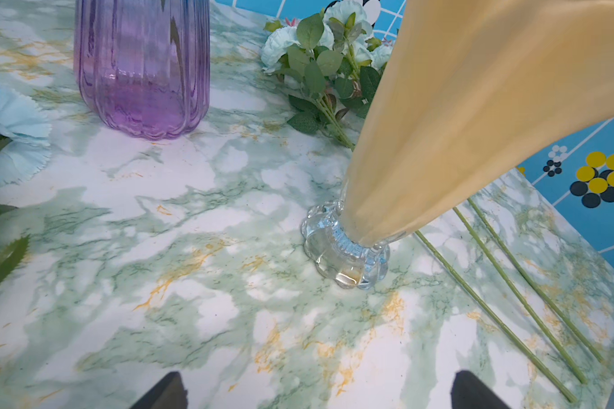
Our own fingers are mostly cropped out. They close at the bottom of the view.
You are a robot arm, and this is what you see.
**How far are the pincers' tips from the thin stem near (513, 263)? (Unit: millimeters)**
415 mm

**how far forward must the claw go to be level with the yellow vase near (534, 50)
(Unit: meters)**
0.074 m

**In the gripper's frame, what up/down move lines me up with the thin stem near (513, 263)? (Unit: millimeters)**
151 mm down

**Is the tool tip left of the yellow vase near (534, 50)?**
Yes

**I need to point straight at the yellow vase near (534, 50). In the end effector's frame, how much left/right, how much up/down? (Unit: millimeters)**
89 mm right / 89 mm up

